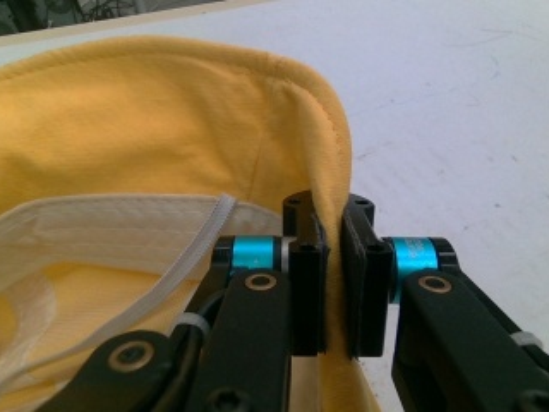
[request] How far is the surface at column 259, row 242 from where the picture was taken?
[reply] That's 3.5 inches.
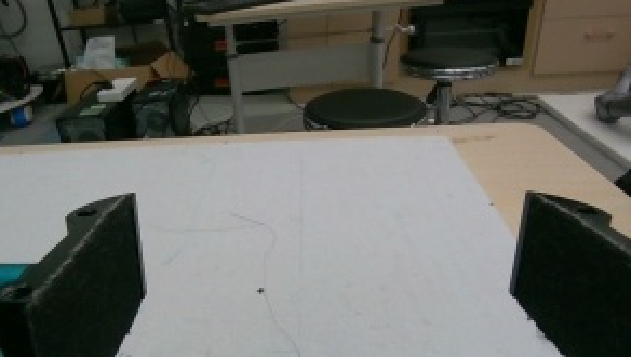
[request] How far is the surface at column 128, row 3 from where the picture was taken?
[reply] That's 108.4 inches.
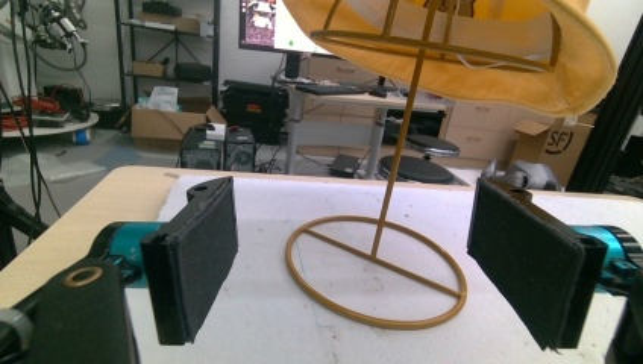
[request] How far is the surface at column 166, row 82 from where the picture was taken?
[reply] That's 108.3 inches.
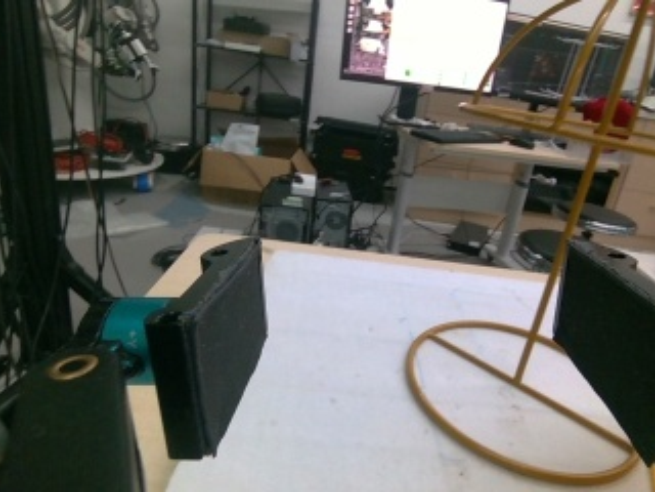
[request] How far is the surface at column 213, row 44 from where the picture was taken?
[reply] That's 110.5 inches.
